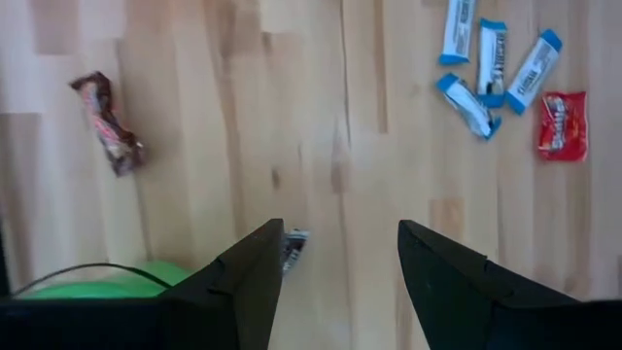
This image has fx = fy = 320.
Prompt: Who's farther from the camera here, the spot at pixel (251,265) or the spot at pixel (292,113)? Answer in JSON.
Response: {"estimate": "spot at pixel (292,113)"}

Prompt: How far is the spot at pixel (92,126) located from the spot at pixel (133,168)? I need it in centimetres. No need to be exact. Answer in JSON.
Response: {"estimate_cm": 6}

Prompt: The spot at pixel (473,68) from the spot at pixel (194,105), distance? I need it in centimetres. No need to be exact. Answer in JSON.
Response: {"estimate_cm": 31}

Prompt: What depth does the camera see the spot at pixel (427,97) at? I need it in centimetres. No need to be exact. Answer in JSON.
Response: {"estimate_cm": 35}

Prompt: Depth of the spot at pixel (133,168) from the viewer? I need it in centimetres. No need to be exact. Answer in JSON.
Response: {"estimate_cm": 32}

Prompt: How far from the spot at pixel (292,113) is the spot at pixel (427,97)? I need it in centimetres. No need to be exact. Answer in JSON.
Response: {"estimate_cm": 15}

